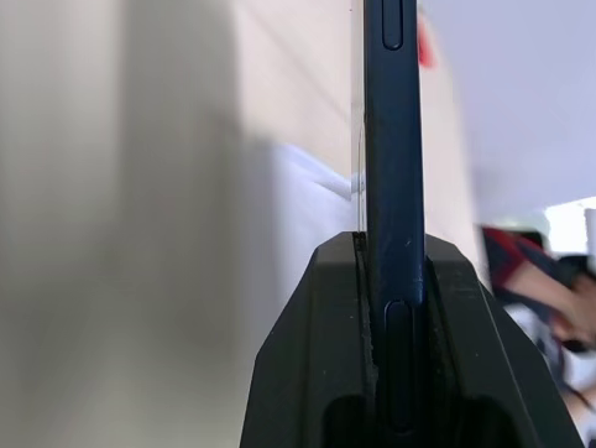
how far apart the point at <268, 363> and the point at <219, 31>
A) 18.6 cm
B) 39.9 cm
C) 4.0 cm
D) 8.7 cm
A) 18.6 cm
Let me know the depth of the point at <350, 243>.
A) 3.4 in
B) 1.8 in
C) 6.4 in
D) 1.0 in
A) 3.4 in
